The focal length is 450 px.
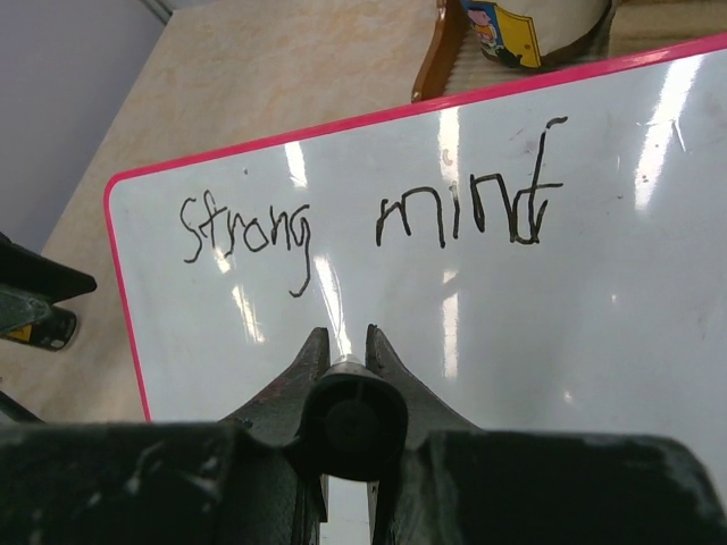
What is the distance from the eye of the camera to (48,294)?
0.41 meters

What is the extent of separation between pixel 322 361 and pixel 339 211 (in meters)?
0.15

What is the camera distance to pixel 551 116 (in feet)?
0.64

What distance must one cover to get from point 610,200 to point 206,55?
0.72 meters

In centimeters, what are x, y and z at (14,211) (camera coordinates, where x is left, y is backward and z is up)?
(57.1, -71.8, 10.5)

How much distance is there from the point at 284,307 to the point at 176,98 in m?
0.58

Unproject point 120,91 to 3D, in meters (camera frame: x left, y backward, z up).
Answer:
(0.455, -0.826, 0.347)

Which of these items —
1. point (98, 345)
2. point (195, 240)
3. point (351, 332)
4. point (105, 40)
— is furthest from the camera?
point (105, 40)

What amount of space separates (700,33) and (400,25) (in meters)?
0.33

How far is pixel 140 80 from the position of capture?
788 millimetres

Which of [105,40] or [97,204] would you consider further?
[105,40]

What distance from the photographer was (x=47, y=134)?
738 mm

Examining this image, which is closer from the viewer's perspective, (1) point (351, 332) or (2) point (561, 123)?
(2) point (561, 123)

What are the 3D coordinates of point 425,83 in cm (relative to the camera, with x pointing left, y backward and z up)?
(-6.0, -43.3, 18.8)

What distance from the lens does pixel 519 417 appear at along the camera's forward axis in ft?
0.76

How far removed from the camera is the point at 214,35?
73.0 cm

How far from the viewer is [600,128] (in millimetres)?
188

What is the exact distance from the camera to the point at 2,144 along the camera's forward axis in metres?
0.69

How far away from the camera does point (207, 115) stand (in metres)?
0.65

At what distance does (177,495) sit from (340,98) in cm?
55.1

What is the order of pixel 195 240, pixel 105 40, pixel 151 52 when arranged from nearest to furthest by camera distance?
pixel 195 240, pixel 105 40, pixel 151 52

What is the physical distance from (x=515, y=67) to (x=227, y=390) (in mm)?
376

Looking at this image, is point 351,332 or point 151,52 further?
point 151,52
